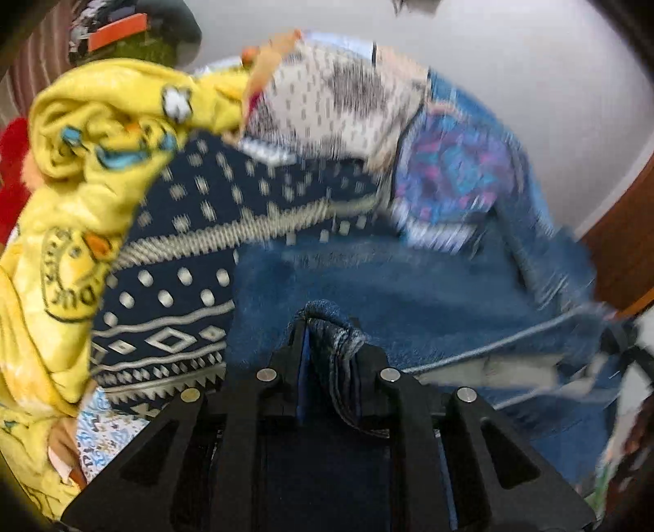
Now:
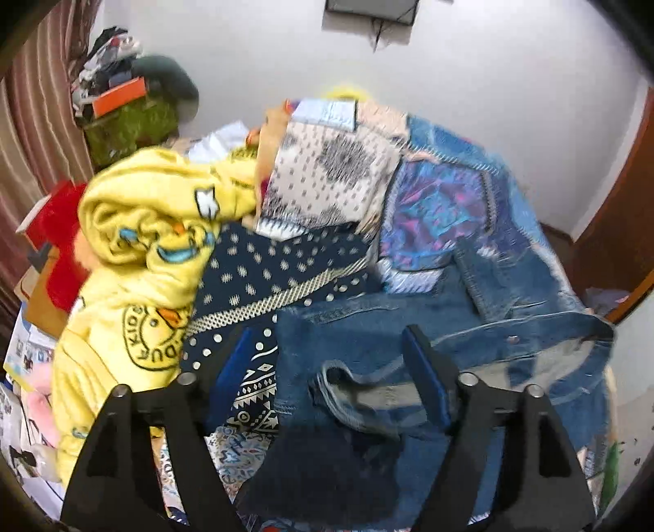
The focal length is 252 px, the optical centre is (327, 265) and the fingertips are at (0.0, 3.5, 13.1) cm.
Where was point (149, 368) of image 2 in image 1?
[60, 318]
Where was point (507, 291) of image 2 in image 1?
[551, 266]
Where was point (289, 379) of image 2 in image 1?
[248, 359]
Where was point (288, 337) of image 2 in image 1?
[253, 283]
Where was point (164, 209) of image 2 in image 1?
[121, 105]
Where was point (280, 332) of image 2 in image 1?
[241, 276]
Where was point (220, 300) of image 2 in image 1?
[162, 223]
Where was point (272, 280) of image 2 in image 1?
[243, 204]
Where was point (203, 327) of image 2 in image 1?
[130, 260]
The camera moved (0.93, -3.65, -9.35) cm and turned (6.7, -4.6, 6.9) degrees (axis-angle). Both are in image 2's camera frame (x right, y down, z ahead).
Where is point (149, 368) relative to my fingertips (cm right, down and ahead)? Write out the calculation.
Same point in image 1: (60, 318)
Lens distortion: too large to triangulate
Depth by eye ≈ 20.2 cm
Right of the camera ≈ -19.0 cm
Down from the camera ≈ 11.0 cm
Offset = (right, down, depth) − fingertips = (-19.0, 11.0, 20.2) − (0.0, 3.5, 13.1) = (-19.0, 7.5, 7.1) cm
Would closing now pinch that exact spot? no
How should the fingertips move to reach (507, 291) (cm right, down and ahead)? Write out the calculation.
Same point in image 1: (551, 266)
Lens distortion: too large to triangulate
Depth by eye ≈ 24.1 cm
Right of the camera ≈ 21.2 cm
Down from the camera ≈ 3.1 cm
Offset = (right, down, depth) − fingertips = (21.2, 3.1, 24.1) − (0.0, 3.5, 13.1) = (21.2, -0.4, 11.0) cm
Would closing now pinch that exact spot? no
